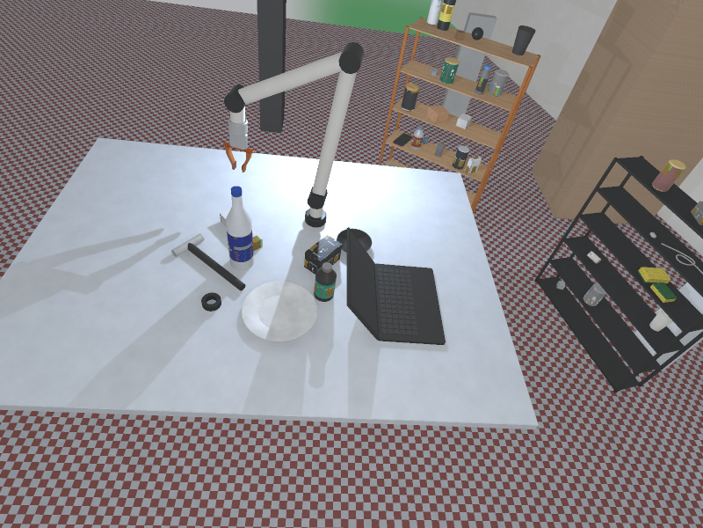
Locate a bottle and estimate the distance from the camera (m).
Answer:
(239, 233), 1.321 m

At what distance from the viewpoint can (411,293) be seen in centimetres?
144.9

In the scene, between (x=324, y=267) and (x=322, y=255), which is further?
(x=322, y=255)

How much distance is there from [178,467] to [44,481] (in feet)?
1.526

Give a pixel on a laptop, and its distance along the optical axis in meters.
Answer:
[393, 298], 1.424 meters

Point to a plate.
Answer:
(279,311)

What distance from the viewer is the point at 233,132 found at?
4.598 ft

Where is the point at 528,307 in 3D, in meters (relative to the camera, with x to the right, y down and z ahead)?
(0.997, 0.245, 2.498)

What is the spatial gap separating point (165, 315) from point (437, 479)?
1254 mm

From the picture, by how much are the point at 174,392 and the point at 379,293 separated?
662mm

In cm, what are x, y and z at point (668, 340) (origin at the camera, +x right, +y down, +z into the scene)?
(142.7, 34.2, 199.8)

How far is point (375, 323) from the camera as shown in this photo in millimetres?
1330

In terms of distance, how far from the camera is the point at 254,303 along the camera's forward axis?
134.7 cm

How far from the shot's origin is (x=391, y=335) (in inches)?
52.24

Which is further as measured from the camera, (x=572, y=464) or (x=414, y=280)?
(x=572, y=464)

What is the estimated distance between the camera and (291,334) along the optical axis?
128.4 centimetres

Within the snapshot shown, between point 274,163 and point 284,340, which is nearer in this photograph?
point 284,340

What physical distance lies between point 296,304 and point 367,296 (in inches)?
8.75

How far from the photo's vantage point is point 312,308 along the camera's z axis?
4.450ft

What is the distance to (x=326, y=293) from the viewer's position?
4.485ft
